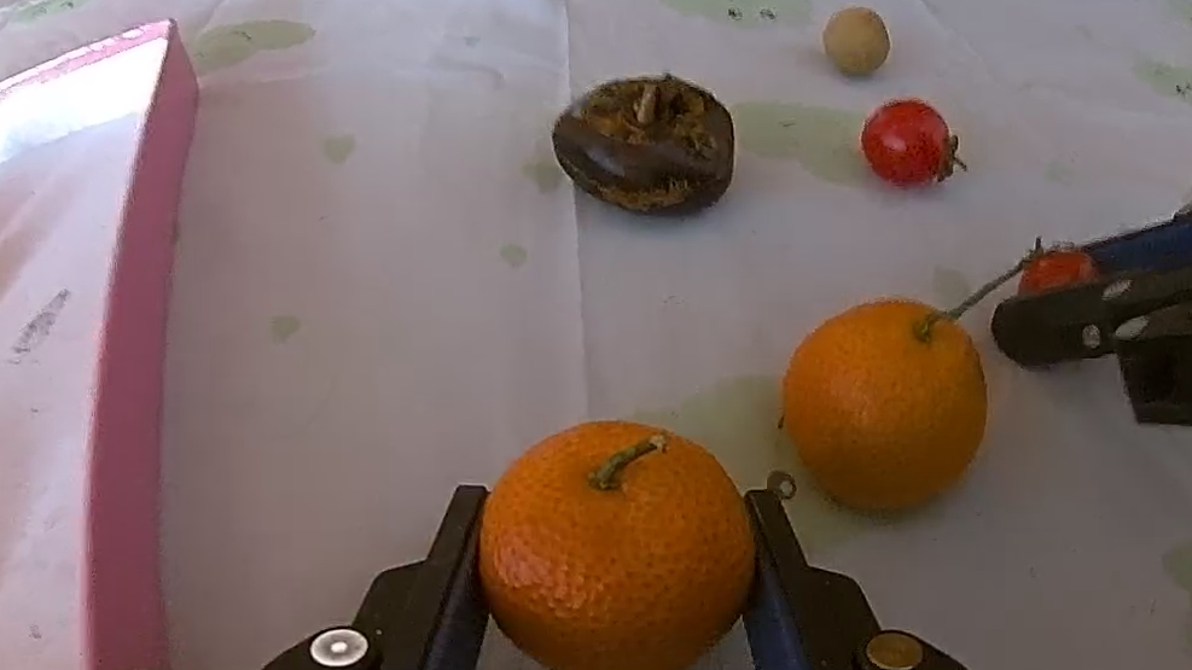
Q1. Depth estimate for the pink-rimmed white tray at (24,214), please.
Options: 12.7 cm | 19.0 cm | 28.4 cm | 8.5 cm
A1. 19.0 cm

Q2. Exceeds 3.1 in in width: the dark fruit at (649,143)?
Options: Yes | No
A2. No

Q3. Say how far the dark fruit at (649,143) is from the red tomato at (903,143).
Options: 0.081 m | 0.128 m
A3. 0.081 m

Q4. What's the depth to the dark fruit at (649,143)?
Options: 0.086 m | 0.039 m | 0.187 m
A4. 0.187 m

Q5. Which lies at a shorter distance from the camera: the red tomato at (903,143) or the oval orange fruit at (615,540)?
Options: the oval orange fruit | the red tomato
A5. the oval orange fruit

